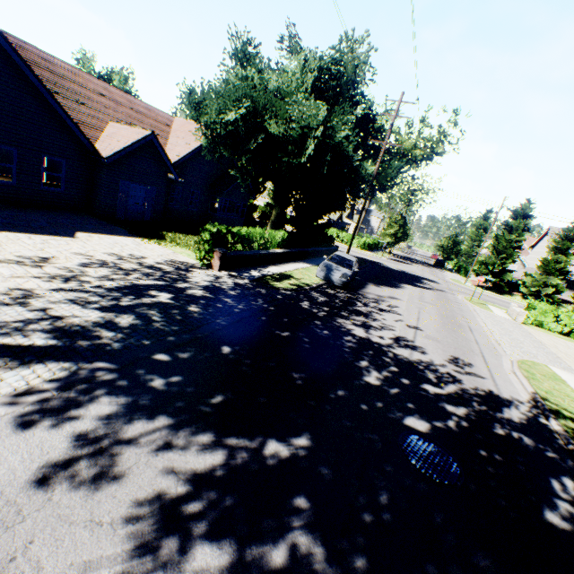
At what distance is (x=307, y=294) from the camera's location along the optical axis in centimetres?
1316

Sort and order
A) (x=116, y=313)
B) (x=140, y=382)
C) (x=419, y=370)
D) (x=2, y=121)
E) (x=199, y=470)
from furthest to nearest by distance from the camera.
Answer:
(x=2, y=121) → (x=419, y=370) → (x=116, y=313) → (x=140, y=382) → (x=199, y=470)

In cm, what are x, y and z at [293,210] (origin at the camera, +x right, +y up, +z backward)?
(64, 734, -2747)

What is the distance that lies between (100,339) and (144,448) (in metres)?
2.90

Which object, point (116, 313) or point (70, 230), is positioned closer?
point (116, 313)

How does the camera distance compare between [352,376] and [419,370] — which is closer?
[352,376]

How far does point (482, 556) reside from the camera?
3.82 meters

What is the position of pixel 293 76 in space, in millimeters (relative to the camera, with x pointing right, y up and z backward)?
(447, 13969, -19062)

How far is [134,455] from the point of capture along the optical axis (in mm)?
3789

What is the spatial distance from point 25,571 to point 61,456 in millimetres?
1183

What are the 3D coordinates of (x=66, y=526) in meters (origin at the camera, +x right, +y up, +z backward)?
(-2.22, -2.42, -2.89)

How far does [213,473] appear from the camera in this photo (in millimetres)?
3855

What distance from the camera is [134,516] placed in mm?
3143

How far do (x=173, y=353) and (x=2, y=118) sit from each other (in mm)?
14443

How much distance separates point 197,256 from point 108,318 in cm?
693

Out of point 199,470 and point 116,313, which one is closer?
point 199,470

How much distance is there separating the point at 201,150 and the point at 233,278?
49.4 ft

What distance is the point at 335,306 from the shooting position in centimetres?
1269

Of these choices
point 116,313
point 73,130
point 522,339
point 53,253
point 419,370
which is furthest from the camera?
point 522,339

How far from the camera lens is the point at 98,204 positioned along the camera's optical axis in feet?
53.7

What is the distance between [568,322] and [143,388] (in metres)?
28.8

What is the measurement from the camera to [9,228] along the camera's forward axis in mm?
10570

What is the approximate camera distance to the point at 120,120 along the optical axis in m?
18.7
